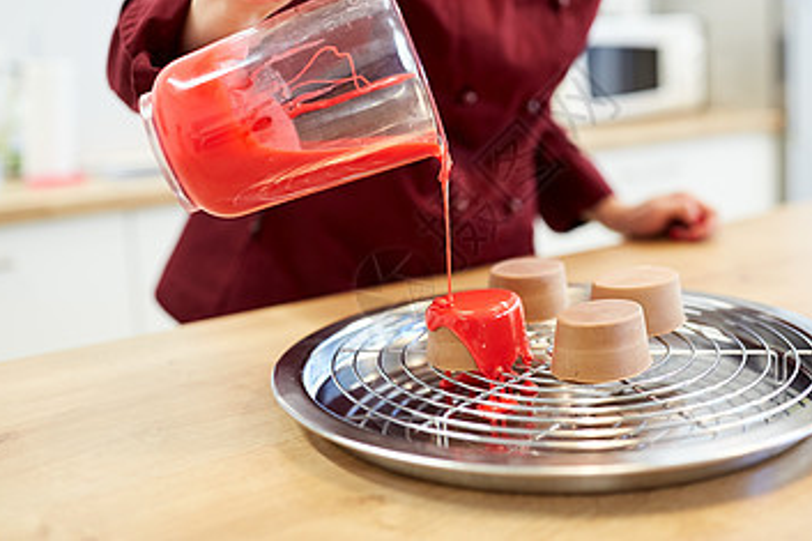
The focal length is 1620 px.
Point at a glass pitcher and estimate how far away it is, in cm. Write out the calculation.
Position in the image: (295, 104)
Edge pixels: (157, 155), (417, 58)
Size in the image = √((417 - 157)² + (155 - 58)²) = 278 px
Physical size ≈ 16.9 cm
Distance from the camera = focal length × physical size / size in the image = 1620 × 16.9 / 278 = 98.5 cm
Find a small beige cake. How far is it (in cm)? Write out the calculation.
Position in the image: (601, 341)
Edge pixels: (553, 353), (645, 330)
Size in the image = √((645 - 553)² + (353 - 330)²) = 95 px
Physical size ≈ 5.8 cm
Distance from the camera = focal length × physical size / size in the image = 1620 × 5.8 / 95 = 98.9 cm
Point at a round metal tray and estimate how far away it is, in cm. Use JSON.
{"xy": [567, 422], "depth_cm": 92.4}
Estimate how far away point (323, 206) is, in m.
1.424
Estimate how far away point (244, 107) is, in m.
0.971
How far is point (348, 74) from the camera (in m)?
0.985
